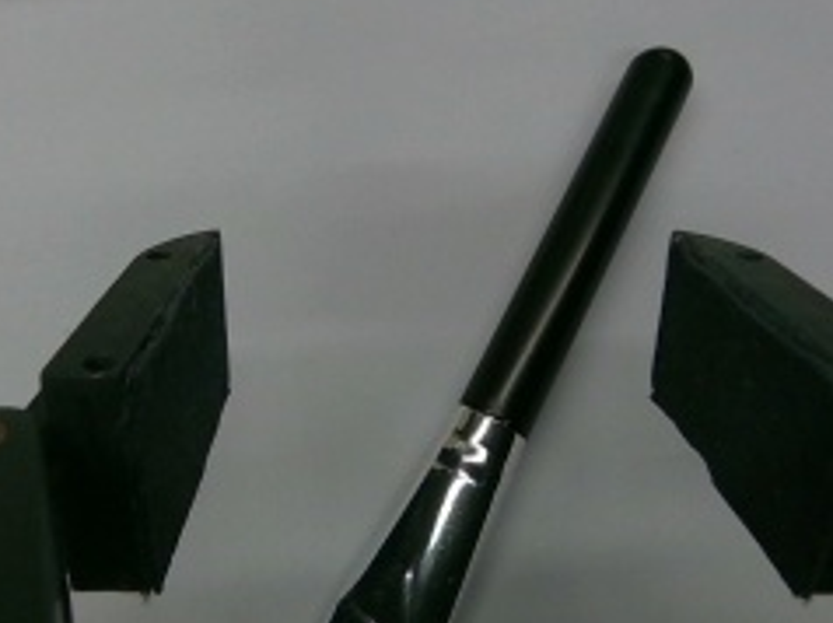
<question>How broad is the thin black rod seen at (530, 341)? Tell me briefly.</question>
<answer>That'd be about 11 mm.</answer>
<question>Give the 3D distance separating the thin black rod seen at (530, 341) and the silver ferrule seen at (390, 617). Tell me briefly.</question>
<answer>approx 46 mm</answer>
